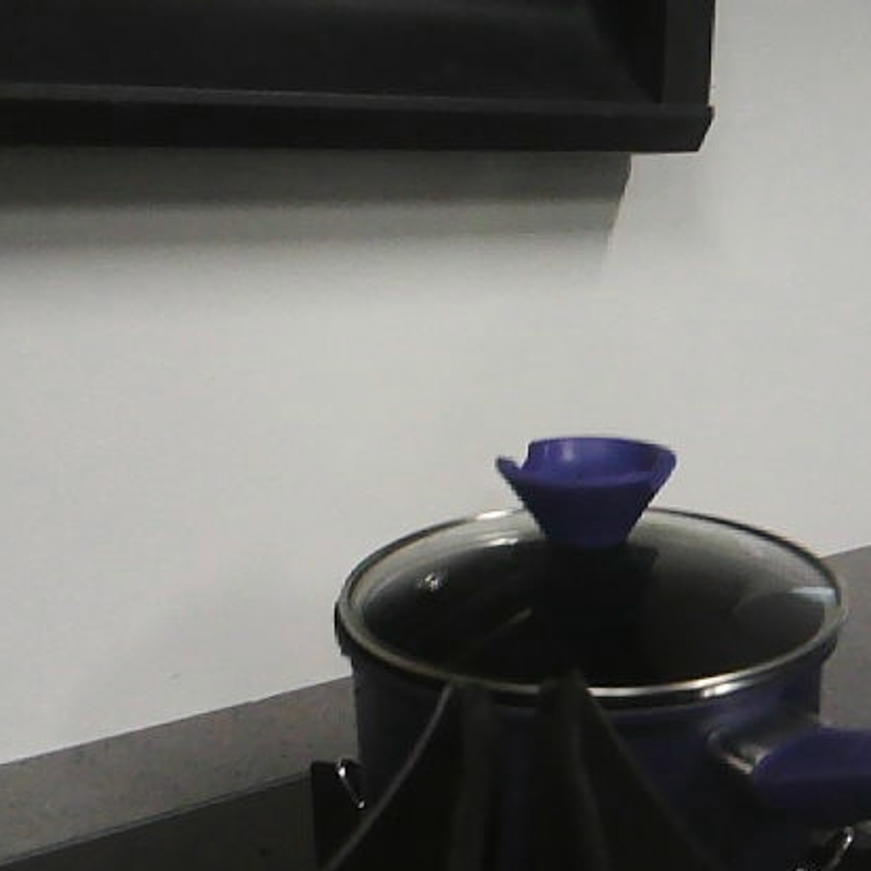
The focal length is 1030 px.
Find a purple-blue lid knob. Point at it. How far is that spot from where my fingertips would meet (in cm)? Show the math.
Where the fingertips would meet: pixel (514, 757), depth: about 11.6 cm
Purple-blue lid knob: pixel (585, 489), depth: about 32.9 cm
Forward = object depth - fingertip depth = 32.9 - 11.6 = 21.3 cm
Right of the fingertips: about 2.2 cm
Down from the fingertips: about -2.5 cm
Distance = sqrt(forward^2 + right^2 + down^2) = sqrt(21.3^2 + 2.2^2 + (-2.5)^2) = 21.6 cm
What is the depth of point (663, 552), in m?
0.38
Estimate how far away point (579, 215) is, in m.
0.62
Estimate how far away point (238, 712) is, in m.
0.58
